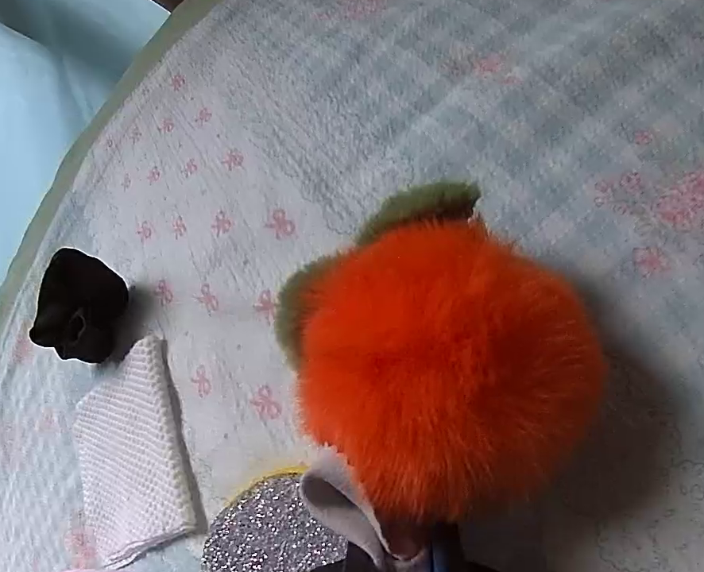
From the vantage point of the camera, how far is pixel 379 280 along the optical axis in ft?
0.334

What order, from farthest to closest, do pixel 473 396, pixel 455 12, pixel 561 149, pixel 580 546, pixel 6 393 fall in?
pixel 6 393 → pixel 455 12 → pixel 561 149 → pixel 580 546 → pixel 473 396

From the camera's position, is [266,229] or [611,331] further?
[266,229]

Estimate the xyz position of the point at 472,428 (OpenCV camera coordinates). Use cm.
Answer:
(2.2, 2.6, 8.6)

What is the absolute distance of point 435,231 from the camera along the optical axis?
0.105 meters

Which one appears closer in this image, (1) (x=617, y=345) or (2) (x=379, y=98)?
(1) (x=617, y=345)

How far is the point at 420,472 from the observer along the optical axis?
0.088 metres

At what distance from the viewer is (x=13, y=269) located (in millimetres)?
463

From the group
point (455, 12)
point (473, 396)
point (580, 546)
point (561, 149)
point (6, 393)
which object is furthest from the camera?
point (6, 393)

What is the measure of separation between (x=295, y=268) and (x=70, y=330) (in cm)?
13.9

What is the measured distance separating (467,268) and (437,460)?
0.038 m

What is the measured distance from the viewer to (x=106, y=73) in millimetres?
608

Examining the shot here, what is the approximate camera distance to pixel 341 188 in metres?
0.196

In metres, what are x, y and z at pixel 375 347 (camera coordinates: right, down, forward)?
(0.005, 0.012, 0.096)

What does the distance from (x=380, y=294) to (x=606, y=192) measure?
8.7cm

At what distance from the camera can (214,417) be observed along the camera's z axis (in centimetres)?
19.7

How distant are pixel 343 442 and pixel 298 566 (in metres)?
0.072

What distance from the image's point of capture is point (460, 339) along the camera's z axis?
0.289 feet

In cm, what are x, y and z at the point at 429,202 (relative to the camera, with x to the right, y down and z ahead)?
(1.7, -2.0, 11.2)

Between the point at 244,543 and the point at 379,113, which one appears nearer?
the point at 244,543

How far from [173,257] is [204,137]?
0.248 ft

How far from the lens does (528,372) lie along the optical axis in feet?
0.285

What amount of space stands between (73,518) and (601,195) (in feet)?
1.093
